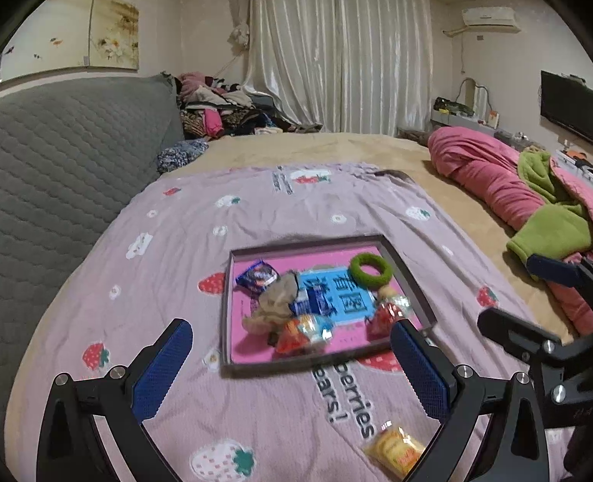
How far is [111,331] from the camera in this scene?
285mm

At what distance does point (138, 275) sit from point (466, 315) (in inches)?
24.42

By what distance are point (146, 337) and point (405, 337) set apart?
361 millimetres

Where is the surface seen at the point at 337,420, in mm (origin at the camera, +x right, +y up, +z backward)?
(49, -208, -215)

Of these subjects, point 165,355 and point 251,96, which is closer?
point 165,355

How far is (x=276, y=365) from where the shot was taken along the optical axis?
10.46 inches

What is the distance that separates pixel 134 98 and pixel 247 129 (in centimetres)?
95.8

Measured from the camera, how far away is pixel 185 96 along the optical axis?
143.6 centimetres

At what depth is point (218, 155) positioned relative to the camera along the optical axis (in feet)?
3.684

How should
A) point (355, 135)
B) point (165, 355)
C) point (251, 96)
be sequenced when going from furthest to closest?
point (251, 96)
point (355, 135)
point (165, 355)

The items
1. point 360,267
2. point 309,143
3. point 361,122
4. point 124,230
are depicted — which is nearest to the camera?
point 360,267

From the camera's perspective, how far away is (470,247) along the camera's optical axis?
0.458 meters

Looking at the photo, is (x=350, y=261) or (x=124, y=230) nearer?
(x=350, y=261)

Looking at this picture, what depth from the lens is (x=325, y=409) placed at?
23.0 cm

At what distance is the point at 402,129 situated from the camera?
2451 mm

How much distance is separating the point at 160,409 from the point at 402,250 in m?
0.504

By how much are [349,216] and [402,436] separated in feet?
1.535

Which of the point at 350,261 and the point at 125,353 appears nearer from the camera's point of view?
the point at 125,353

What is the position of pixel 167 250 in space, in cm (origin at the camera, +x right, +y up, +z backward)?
(-28.3, -1.8, -46.8)

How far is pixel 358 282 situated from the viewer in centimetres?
39.5

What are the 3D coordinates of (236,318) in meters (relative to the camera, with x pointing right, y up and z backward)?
(-0.093, -0.119, -0.342)

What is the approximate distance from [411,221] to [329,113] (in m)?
2.278

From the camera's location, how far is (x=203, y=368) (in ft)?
0.881
